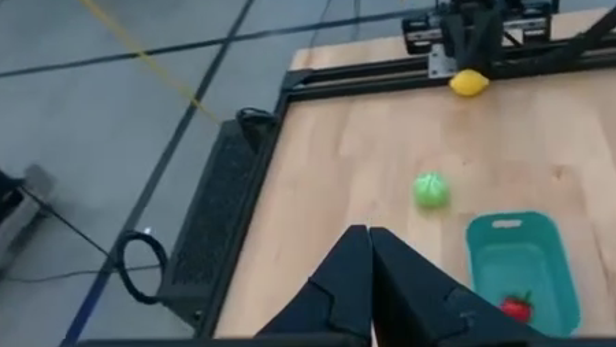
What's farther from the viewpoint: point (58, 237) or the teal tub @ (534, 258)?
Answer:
point (58, 237)
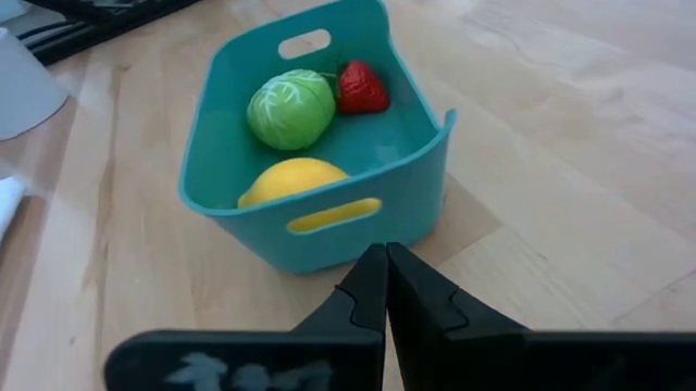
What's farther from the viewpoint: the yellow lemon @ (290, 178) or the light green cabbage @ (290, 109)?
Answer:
light green cabbage
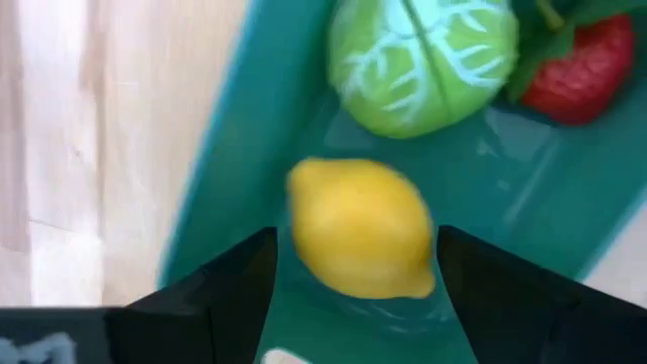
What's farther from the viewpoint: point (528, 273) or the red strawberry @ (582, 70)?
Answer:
red strawberry @ (582, 70)
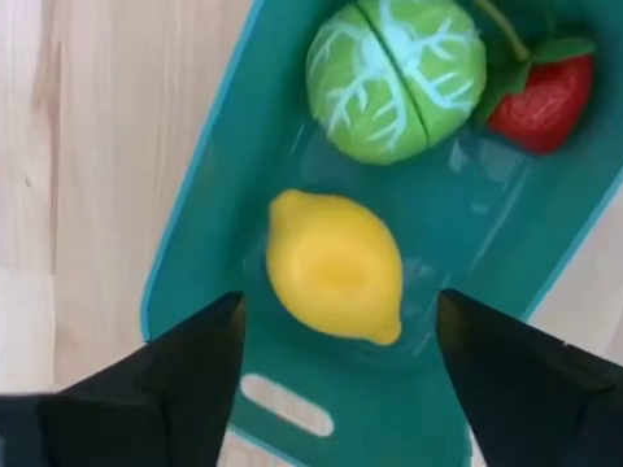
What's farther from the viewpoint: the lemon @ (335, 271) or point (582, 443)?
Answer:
lemon @ (335, 271)
